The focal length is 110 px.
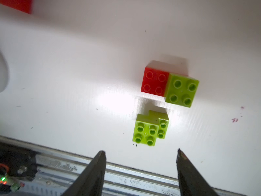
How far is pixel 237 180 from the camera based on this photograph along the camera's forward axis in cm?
18.7

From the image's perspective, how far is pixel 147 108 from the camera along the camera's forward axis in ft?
0.570

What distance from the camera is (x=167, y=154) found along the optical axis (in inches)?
7.58

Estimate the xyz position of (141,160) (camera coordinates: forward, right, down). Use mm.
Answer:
(205, 20, 109)

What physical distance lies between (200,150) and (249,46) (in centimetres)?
16.2

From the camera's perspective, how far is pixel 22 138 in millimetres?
229

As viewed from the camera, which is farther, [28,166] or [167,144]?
[28,166]

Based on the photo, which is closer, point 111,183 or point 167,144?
point 167,144

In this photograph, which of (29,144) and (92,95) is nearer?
(92,95)

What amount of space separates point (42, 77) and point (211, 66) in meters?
0.255

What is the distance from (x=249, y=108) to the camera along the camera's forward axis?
149 millimetres

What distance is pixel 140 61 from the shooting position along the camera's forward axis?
0.511ft

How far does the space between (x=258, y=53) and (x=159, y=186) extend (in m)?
0.259

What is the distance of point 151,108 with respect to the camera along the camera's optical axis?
17.3 cm

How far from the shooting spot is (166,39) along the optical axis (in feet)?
0.468

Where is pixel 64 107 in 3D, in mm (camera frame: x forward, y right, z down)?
(196, -110, 14)

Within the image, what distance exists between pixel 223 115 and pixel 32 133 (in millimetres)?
333
